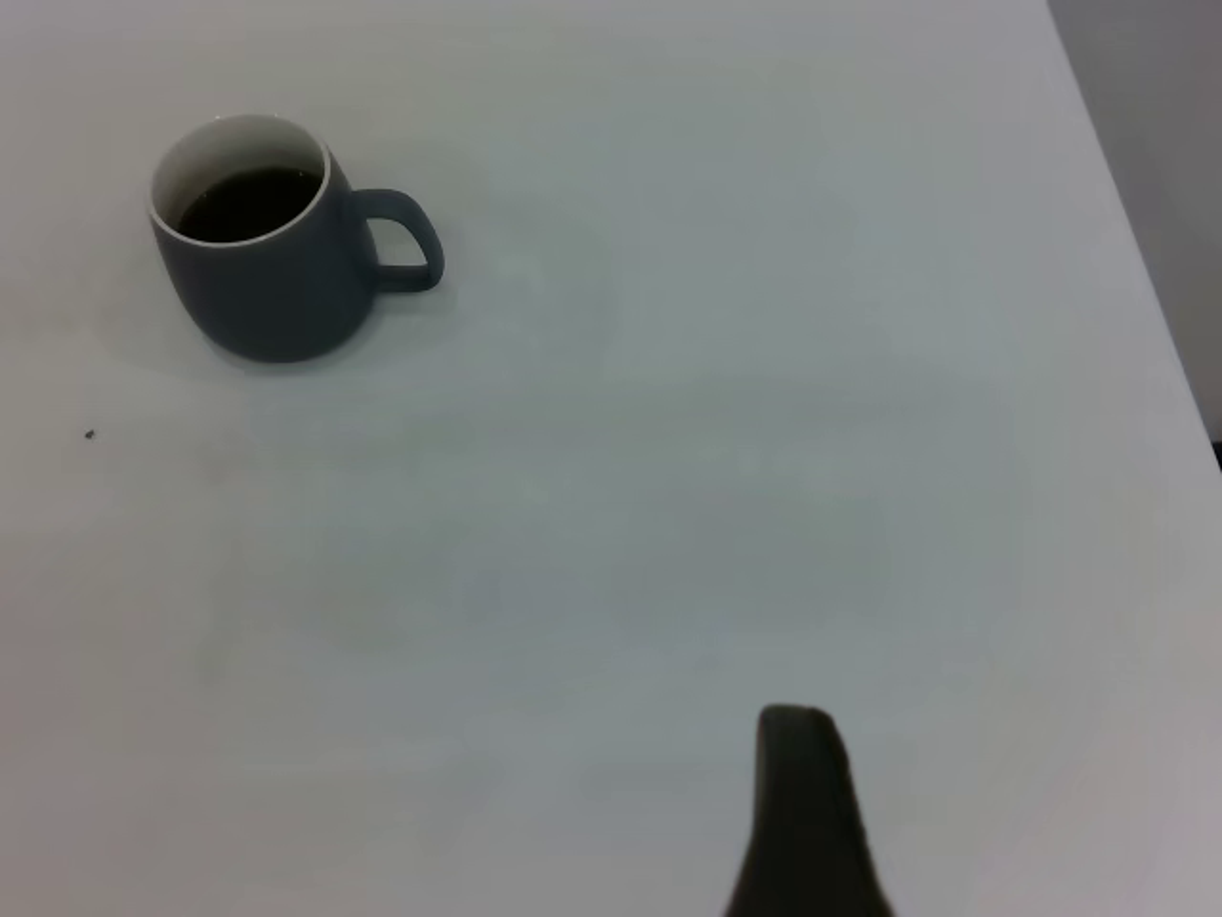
Measure the width of the cup from the image.
Answer:
94 millimeters
